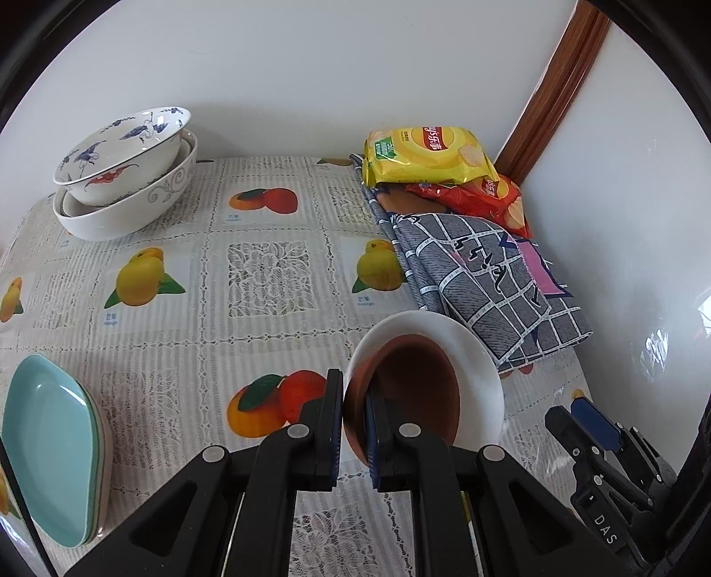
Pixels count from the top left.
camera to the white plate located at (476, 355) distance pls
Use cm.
17.6cm
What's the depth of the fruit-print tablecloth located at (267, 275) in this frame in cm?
24.4cm
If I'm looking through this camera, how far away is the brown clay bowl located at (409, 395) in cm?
13.1cm
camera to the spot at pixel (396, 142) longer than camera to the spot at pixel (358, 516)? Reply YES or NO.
YES
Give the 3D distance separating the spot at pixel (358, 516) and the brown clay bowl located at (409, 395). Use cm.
11.4cm
